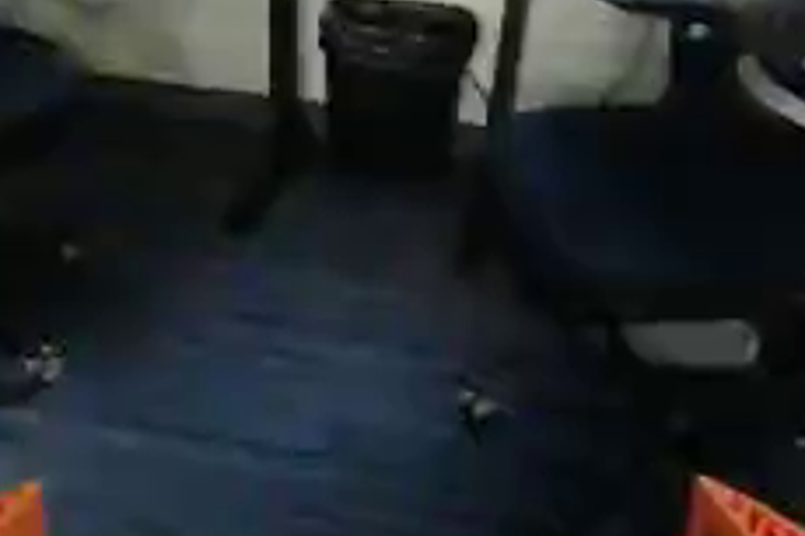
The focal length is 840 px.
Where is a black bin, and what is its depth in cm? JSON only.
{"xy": [397, 54], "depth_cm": 200.1}
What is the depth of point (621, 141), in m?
1.146
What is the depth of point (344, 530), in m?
1.267
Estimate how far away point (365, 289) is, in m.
1.782
